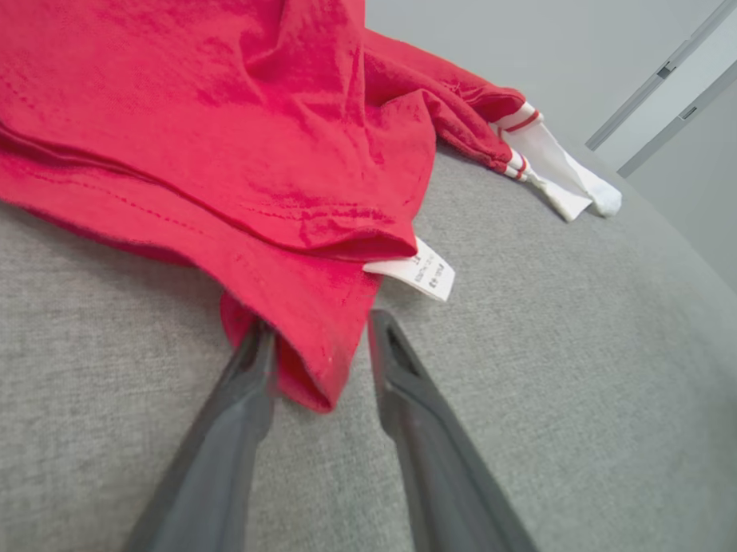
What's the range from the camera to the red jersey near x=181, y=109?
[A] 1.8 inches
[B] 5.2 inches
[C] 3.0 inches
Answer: [B]
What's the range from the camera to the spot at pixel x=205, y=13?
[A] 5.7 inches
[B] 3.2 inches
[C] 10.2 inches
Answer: [A]
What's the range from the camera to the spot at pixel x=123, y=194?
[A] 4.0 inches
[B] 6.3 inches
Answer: [A]
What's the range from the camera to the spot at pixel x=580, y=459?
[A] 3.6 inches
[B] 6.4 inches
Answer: [B]
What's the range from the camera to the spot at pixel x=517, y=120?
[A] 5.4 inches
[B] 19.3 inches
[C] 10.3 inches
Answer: [C]
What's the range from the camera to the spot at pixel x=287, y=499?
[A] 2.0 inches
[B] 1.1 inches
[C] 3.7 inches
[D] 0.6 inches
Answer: [C]
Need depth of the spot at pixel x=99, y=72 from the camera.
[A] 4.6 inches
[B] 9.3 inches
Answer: [A]
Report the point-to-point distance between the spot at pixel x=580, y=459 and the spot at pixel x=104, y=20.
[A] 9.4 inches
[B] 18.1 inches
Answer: [A]
